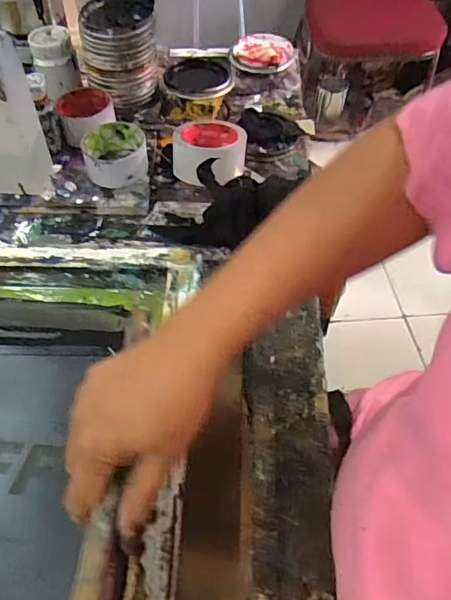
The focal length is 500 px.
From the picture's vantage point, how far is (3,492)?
1.366 ft

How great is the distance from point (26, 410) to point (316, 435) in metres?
0.272

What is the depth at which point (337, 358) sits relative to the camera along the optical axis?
1610mm

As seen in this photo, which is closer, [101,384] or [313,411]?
[101,384]

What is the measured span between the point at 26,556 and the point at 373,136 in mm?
422

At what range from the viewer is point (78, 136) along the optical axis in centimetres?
66.0

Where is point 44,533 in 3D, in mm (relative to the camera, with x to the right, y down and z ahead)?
(-151, 191, 402)

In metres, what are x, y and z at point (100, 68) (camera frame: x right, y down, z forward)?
(-0.177, -0.326, 0.655)

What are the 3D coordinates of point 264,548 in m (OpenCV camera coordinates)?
(0.027, 0.197, 0.421)

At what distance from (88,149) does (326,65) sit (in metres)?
1.543

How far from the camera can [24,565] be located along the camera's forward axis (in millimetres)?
389

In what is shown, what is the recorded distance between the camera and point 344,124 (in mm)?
2061

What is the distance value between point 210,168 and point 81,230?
17.8cm

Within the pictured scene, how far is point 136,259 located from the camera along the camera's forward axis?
514 millimetres

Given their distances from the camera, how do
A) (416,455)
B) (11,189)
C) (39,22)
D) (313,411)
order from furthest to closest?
(39,22), (11,189), (313,411), (416,455)

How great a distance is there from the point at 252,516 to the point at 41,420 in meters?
0.206

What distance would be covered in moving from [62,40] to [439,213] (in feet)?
1.897

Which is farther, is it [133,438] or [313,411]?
[313,411]

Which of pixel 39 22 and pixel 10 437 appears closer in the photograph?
pixel 10 437

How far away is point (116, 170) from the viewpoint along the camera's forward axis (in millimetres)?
616

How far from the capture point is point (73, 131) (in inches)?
25.70

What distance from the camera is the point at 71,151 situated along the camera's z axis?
2.199 ft

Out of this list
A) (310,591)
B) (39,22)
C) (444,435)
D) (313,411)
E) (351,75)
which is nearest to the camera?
(444,435)
